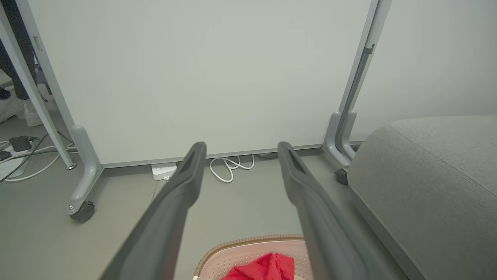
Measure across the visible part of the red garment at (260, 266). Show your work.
Physical size: about 13.1 cm
Opposite edges: (234, 266), (294, 266)
Size in pixels = 294 - 234 = 60 px
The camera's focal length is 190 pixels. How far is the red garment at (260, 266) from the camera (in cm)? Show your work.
Depth = focal length * physical size / size in pixels = 190 * 13.1 / 60 = 41.5 cm
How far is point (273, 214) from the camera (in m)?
0.640
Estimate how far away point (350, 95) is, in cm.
77.7
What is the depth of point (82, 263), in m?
0.472
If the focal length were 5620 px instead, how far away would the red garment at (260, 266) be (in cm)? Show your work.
Depth = focal length * physical size / size in pixels = 5620 * 13.1 / 60 = 1227.0 cm
